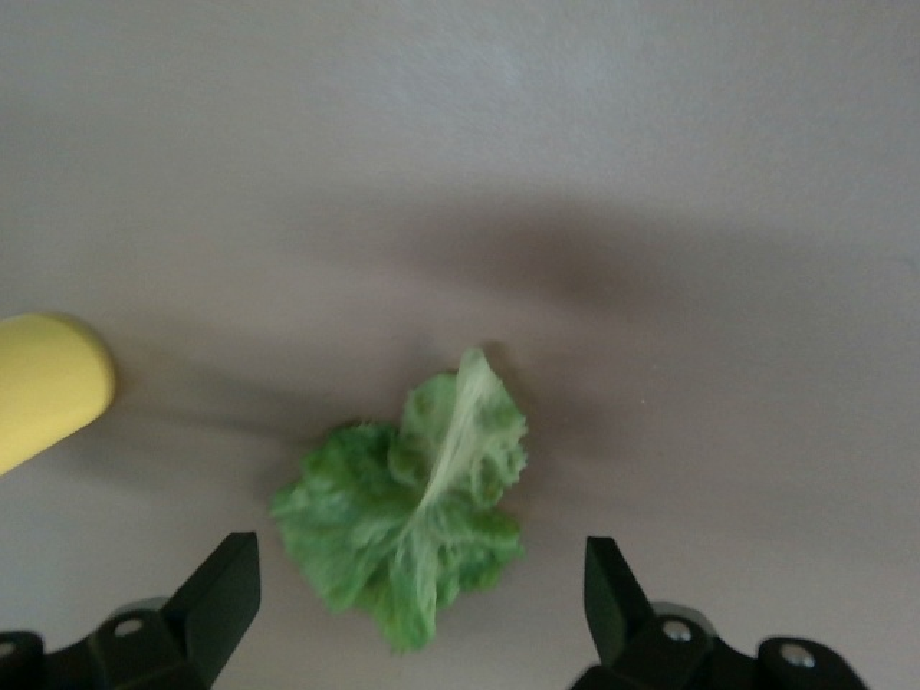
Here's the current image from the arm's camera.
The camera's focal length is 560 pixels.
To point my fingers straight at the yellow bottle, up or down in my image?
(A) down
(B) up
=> B
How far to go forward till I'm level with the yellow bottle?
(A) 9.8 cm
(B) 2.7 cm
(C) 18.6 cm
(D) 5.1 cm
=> A
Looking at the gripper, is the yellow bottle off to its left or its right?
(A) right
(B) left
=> B
